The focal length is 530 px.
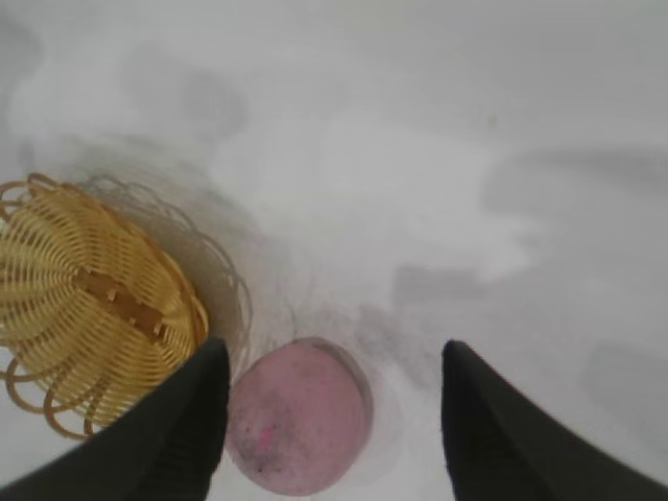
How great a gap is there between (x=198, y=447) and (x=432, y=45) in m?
0.197

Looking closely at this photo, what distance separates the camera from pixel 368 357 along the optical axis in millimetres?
244

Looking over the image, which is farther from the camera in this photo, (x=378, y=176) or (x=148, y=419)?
(x=378, y=176)

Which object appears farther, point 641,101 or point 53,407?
point 53,407

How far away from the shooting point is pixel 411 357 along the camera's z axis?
236 mm

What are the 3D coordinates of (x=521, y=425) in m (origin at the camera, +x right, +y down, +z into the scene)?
(0.029, 0.030, 0.086)

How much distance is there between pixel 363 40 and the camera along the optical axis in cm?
25.1

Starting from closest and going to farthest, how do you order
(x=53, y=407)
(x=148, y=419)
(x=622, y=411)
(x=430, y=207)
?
(x=148, y=419) → (x=622, y=411) → (x=430, y=207) → (x=53, y=407)

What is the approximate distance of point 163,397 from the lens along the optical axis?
0.305ft

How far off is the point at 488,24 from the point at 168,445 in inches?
8.25

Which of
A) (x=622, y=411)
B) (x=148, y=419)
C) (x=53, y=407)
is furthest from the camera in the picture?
(x=53, y=407)

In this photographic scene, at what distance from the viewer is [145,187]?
11.91 inches

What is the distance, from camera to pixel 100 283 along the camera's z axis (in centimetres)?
30.5

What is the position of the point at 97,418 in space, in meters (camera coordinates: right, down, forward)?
(-0.122, 0.091, 0.276)

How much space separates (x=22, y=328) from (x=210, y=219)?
0.420 ft

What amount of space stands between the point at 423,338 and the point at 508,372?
3.7 centimetres

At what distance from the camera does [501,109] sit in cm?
22.3

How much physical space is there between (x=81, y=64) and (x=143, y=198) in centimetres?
9.7

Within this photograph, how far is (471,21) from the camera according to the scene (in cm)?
23.0

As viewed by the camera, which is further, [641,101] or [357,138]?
[357,138]

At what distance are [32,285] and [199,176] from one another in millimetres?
122

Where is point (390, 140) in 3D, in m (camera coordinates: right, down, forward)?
(0.024, -0.045, 0.243)

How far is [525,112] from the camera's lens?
0.219 m
